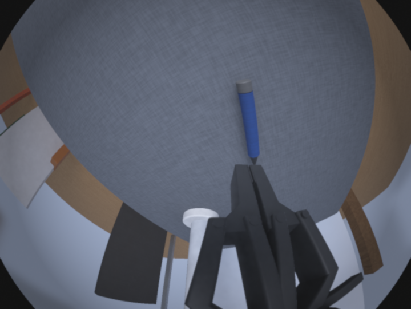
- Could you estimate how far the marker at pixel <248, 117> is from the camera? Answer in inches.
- Roughly 6.1 inches from the viewpoint.
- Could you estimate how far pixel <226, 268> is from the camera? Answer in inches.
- Roughly 18.6 inches from the viewpoint.
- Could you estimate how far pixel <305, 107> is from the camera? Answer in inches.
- Roughly 6.1 inches from the viewpoint.
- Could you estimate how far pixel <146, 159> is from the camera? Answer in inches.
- Roughly 8.8 inches from the viewpoint.
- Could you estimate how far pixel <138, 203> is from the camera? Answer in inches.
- Roughly 12.5 inches from the viewpoint.
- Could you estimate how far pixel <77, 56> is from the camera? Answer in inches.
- Roughly 4.3 inches from the viewpoint.
